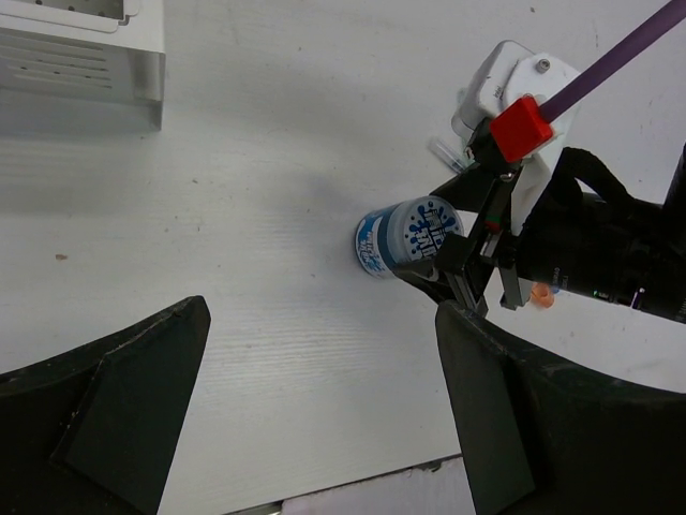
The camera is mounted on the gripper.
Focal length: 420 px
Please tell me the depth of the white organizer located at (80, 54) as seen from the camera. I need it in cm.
20.2cm or so.
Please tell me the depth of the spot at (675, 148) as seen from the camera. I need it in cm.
58.5cm or so.
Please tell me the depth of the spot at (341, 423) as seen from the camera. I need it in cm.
37.7cm or so.
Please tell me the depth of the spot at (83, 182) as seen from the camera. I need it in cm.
29.3cm or so.
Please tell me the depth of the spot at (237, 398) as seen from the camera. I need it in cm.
33.8cm or so.
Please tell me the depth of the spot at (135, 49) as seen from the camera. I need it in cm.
19.2cm or so.
